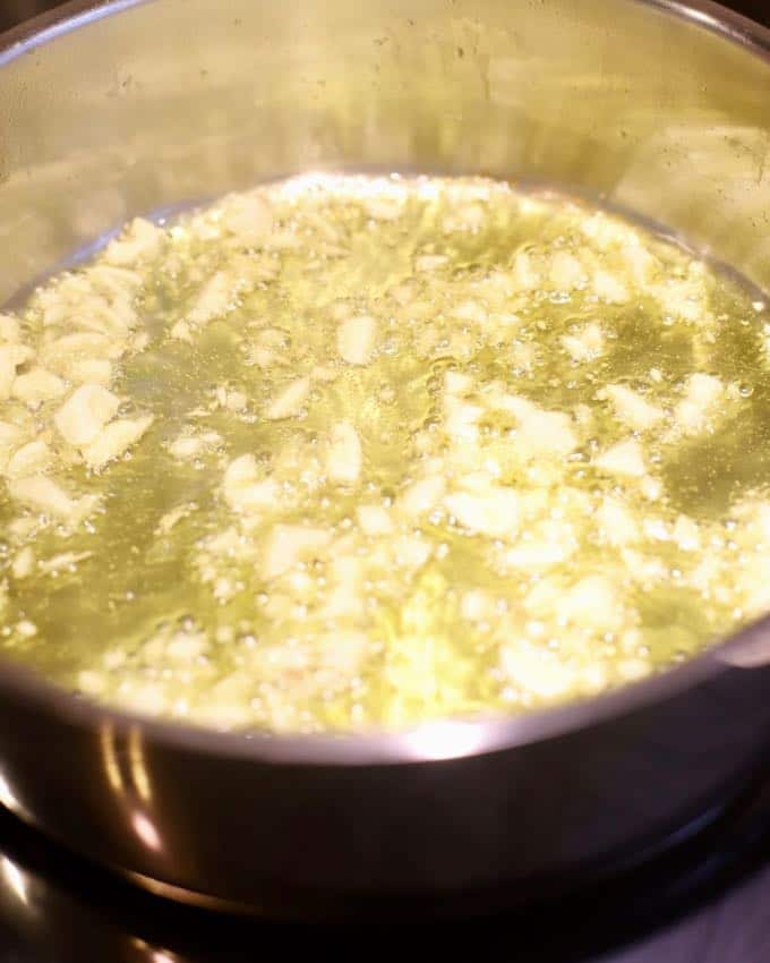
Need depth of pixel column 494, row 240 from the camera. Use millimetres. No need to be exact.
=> 313 mm
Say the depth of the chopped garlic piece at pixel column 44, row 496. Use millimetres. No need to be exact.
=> 265 mm
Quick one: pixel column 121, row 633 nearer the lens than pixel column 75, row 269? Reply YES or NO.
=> YES
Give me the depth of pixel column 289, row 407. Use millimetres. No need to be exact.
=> 279 mm
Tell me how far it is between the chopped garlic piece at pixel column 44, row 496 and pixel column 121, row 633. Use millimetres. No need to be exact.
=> 31 mm
